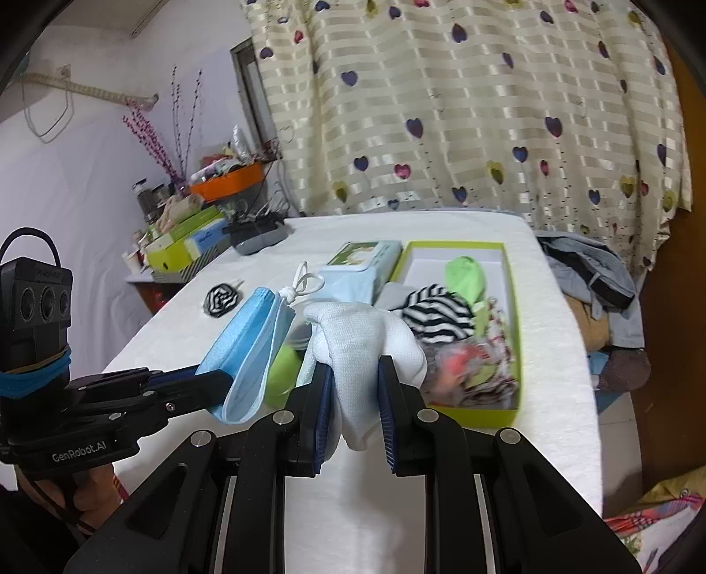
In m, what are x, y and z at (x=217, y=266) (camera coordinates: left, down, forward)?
(0.344, -0.078, 0.641)

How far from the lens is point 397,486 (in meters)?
0.17

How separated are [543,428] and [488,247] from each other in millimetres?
281

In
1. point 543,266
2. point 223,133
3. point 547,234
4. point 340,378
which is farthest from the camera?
point 223,133

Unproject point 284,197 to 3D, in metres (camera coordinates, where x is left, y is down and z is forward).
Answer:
(0.251, -0.373, 0.963)

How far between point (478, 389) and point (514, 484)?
15.9 centimetres

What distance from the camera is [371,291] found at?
1.003 feet

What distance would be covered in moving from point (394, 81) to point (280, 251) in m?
0.58

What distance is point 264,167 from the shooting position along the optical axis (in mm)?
945

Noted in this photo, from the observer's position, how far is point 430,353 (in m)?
0.21

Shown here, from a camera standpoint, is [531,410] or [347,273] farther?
[347,273]

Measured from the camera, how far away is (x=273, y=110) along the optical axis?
2.108 feet

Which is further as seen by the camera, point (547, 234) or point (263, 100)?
point (263, 100)

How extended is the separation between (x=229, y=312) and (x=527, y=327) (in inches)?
17.74

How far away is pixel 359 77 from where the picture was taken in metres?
0.59

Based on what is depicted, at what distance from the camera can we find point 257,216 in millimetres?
653

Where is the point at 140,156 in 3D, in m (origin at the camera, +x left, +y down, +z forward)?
(1.024, -0.681, 0.894)

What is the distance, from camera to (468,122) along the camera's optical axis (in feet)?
1.90

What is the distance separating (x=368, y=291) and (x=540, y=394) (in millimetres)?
215

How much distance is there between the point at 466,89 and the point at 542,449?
788mm

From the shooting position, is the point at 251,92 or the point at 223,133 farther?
the point at 223,133

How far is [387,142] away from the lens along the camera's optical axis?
0.70 metres

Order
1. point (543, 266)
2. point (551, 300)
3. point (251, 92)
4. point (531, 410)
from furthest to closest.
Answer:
point (251, 92), point (543, 266), point (551, 300), point (531, 410)
